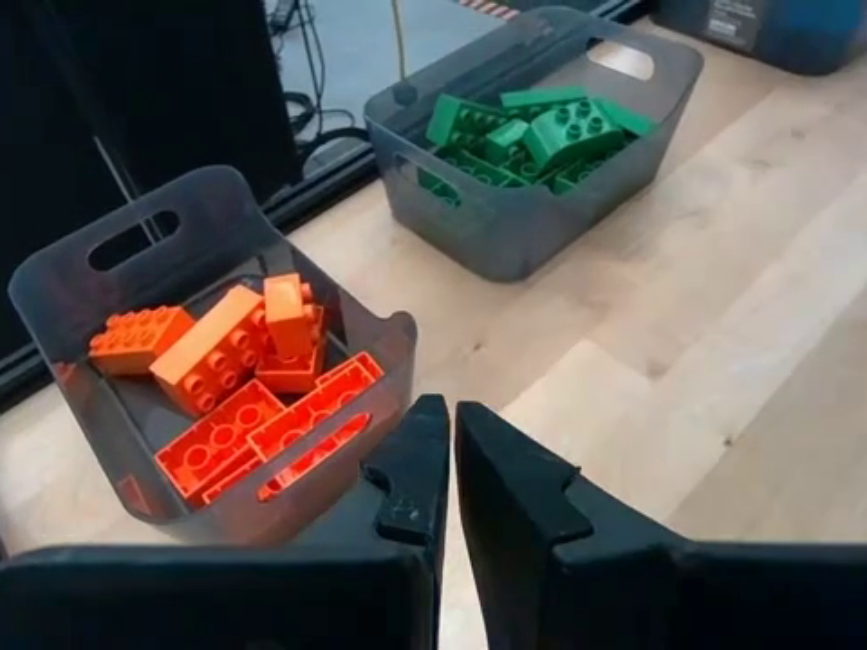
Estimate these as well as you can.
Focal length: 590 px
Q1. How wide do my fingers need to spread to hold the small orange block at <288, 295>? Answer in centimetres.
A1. 2.3 cm

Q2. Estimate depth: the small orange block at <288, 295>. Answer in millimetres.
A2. 307 mm

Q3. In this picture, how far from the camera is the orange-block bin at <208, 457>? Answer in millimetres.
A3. 288 mm

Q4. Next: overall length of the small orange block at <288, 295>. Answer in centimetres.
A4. 4.5 cm

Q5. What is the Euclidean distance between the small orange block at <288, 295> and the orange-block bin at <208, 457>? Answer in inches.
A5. 3.6 in

